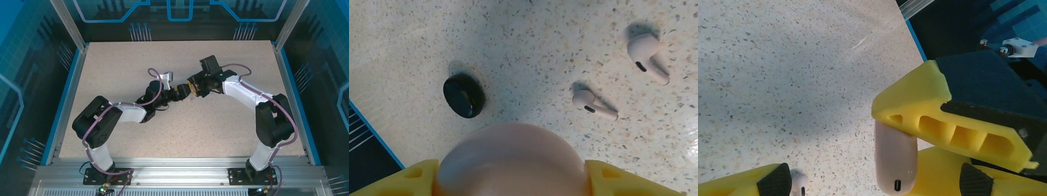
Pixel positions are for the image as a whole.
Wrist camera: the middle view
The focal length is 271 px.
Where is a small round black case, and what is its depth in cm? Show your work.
Pixel: (463, 96)
Edges: (449, 77), (479, 114)
Size in the image = sqrt((479 - 449)^2 + (114 - 77)^2) = 48 px
Real size: about 4.8 cm
Depth = focal length * real size / size in the image = 271 * 4.8 / 48 = 27.1 cm
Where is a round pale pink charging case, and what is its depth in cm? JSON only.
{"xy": [513, 167], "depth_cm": 6.9}
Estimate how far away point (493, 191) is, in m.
0.07
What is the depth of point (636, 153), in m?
0.19
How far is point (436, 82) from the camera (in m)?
0.33
